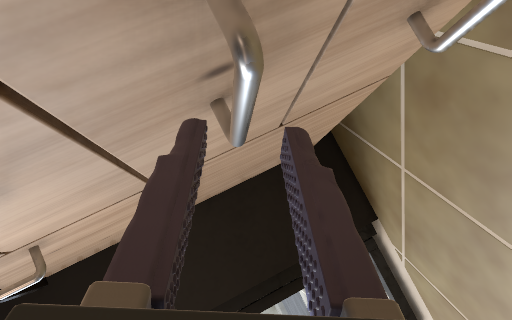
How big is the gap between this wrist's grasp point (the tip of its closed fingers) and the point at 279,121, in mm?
290

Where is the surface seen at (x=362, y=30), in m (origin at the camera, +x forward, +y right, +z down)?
(0.278, 0.084, -0.102)

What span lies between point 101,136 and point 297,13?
14.6cm

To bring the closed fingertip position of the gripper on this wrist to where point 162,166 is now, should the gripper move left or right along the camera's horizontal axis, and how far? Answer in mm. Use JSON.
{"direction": "left", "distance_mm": 27}

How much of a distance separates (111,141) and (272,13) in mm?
142

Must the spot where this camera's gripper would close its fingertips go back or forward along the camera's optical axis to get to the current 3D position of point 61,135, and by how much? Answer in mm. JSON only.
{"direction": "forward", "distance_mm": 36}

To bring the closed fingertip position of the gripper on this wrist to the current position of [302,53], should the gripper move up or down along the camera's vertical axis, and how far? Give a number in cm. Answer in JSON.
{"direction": "up", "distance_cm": 7.0}

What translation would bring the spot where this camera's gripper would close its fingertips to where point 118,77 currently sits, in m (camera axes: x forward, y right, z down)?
(0.007, -0.063, -0.031)

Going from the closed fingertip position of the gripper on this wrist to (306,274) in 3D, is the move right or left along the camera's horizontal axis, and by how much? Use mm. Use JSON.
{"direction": "right", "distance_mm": 20}

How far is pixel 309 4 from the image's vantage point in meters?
0.20

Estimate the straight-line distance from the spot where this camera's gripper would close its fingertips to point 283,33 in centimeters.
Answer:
8.6

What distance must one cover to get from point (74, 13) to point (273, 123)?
13.19 inches

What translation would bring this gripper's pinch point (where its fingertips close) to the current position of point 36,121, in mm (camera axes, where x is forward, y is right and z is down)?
(9, -105, -9)

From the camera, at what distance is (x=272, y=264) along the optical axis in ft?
3.24

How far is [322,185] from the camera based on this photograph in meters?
0.12

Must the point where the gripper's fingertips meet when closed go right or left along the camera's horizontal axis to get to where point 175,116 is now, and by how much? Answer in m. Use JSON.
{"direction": "left", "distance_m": 0.054}

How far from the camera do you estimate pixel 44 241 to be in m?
0.46

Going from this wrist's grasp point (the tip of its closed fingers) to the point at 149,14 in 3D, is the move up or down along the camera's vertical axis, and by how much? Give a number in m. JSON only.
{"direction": "up", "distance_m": 0.048}

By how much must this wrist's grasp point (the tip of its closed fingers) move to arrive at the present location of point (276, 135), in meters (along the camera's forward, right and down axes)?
(0.370, 0.037, -0.027)

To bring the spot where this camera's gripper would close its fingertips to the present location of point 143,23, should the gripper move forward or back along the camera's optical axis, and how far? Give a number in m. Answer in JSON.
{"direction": "back", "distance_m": 0.023}
